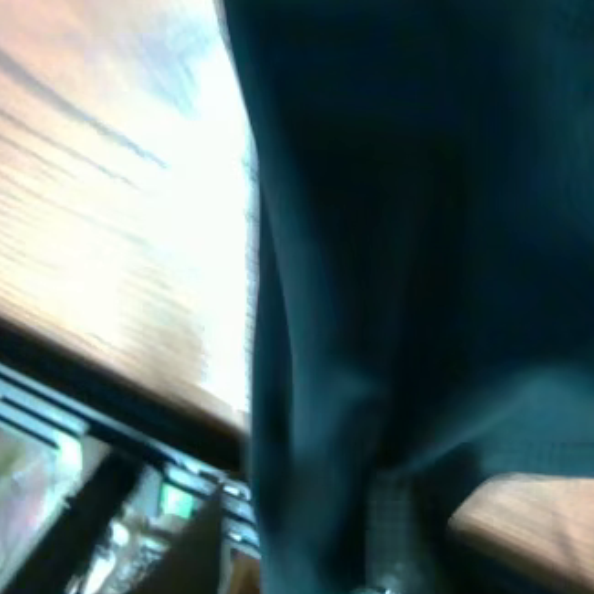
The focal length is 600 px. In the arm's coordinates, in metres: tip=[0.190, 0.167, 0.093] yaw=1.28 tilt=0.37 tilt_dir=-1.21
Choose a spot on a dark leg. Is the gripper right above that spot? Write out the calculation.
Dark leg: at (466, 249)
Spot straight below the gripper: (413, 232)
Error right in the picture ≈ 0.015 m
Error up in the picture ≈ -0.005 m
Picture right, in the arm's axes = (cos(yaw), sin(yaw)) = (cos(1.28), sin(1.28)) = (0.287, 0.958)
Picture up, in the arm's axes = (-sin(yaw), cos(yaw)) = (-0.958, 0.287)
Move = error right * picture right + error up * picture up = 0.015 * (0.287, 0.958) + (-0.005) * (-0.958, 0.287) = (0.009, 0.013) m
Target = tip + move = (0.190, 0.167) + (0.009, 0.013) = (0.199, 0.180) m
Length of the move = sqrt(0.009^2 + 0.013^2) = 0.016 m
Lined up (within 0.02 m)? 0.016 < 0.02, so yes
